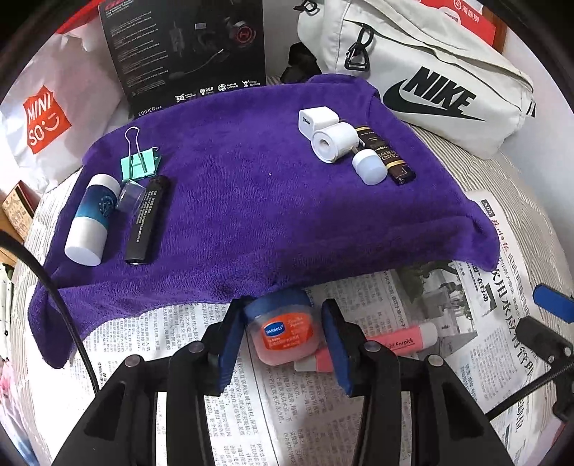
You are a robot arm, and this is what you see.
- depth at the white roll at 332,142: 0.154m
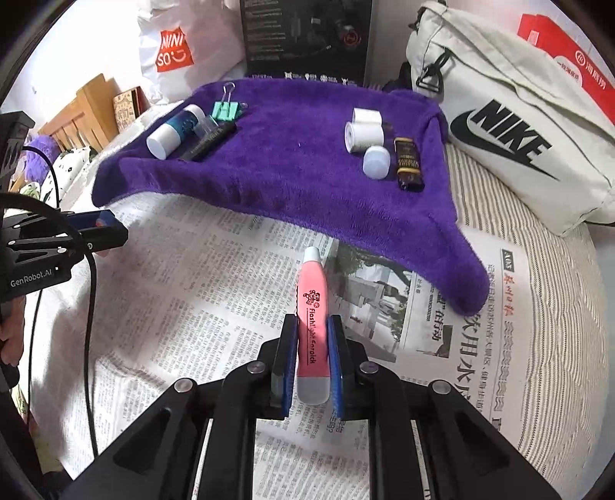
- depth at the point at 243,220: 0.177m
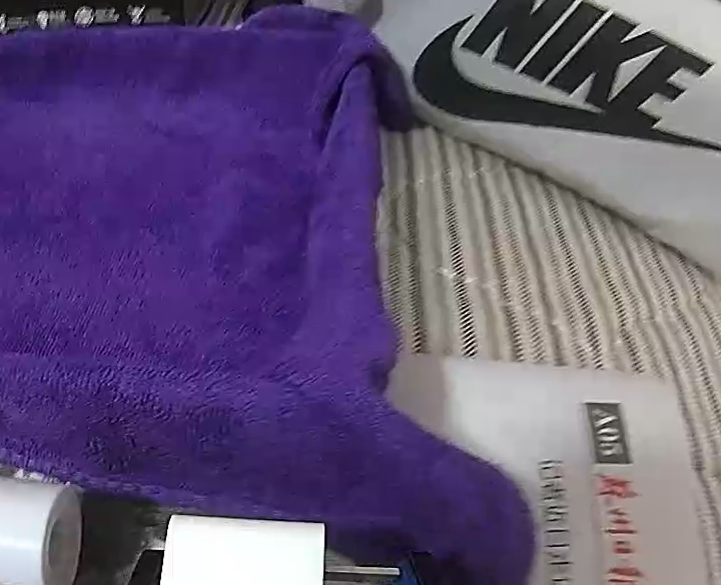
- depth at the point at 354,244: 0.169m
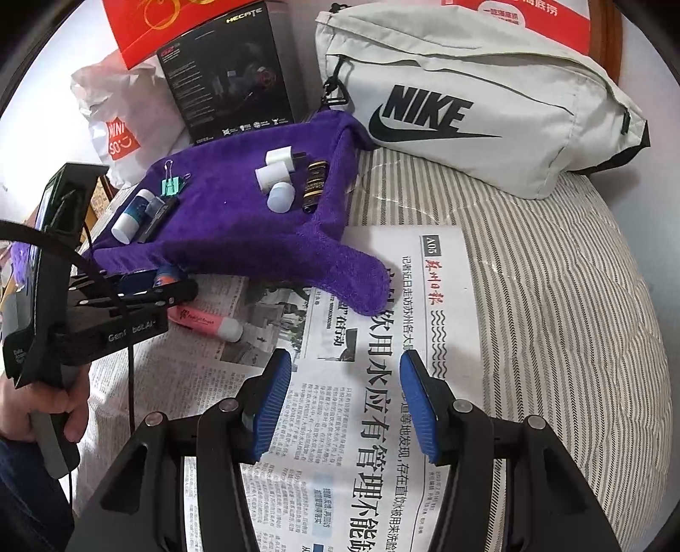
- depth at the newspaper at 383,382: 0.147m
